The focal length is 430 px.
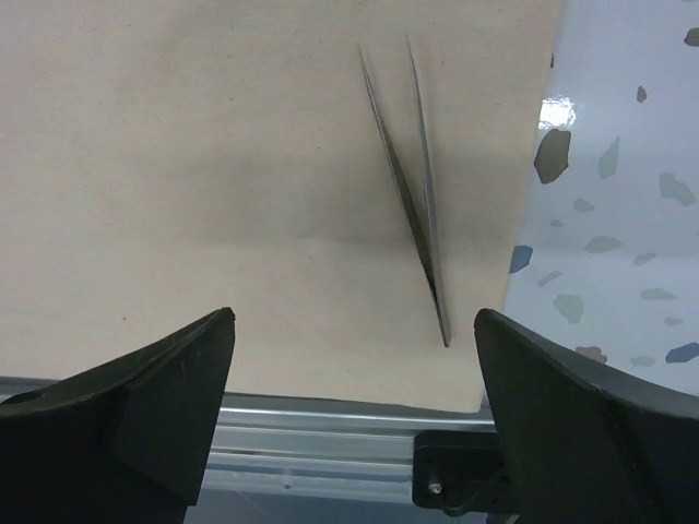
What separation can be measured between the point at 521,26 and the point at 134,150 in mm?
147

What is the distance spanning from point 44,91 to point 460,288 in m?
0.182

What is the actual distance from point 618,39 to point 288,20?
0.105m

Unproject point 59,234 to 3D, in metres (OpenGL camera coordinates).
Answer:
(-0.137, 0.016, -0.195)

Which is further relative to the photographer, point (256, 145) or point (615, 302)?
point (615, 302)

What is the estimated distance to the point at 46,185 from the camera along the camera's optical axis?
182mm

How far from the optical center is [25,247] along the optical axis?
20.2 centimetres

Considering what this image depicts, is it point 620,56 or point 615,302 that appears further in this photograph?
point 615,302

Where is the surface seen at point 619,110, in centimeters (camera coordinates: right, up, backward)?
(8.9, 5.4, -14.5)

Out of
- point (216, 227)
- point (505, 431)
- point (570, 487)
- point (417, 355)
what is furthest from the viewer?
point (417, 355)

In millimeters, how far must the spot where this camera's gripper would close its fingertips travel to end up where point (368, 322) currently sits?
58

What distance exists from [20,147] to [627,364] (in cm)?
28.9

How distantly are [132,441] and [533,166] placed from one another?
15.0 centimetres

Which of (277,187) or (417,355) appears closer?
(277,187)

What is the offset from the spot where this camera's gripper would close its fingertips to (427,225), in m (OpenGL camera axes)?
(0.030, 0.035, -0.025)

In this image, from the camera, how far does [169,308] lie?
214 mm

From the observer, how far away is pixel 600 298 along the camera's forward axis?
0.189 m

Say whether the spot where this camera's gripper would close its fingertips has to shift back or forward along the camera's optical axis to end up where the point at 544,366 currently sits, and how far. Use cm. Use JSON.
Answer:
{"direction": "back", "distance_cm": 5.5}

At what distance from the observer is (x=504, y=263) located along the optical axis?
0.181 m

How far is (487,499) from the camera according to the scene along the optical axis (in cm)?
26.8

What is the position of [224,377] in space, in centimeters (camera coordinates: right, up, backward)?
(-4.3, -3.5, -13.8)

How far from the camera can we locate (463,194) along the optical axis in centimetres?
16.6

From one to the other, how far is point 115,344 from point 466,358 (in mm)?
188

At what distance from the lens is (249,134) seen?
0.161m

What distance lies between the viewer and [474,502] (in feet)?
0.891

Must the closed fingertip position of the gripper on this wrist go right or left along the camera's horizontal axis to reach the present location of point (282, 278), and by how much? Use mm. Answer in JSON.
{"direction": "left", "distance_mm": 33}

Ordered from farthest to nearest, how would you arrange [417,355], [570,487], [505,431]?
[417,355] → [505,431] → [570,487]
